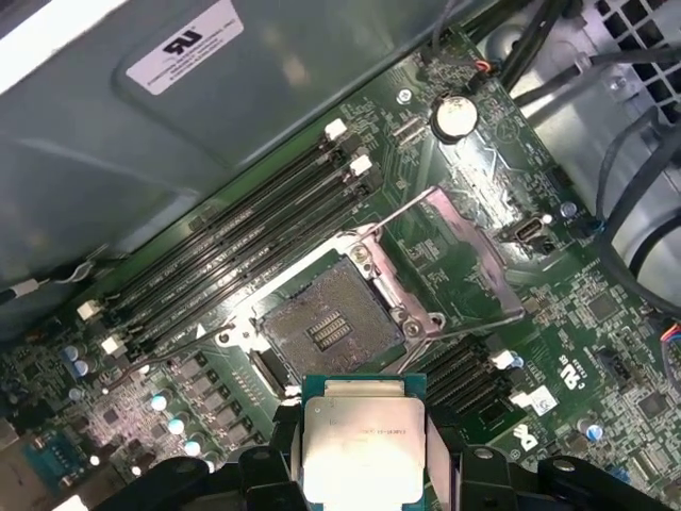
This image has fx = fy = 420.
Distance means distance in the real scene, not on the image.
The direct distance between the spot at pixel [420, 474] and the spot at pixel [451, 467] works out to 40 mm.
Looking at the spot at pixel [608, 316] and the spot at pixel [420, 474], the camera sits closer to the spot at pixel [420, 474].
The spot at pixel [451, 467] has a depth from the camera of 109 mm.
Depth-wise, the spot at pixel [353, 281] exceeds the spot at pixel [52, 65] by 131 mm.
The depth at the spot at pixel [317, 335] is 217 mm.
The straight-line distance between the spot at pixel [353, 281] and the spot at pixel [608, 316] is 134 mm.
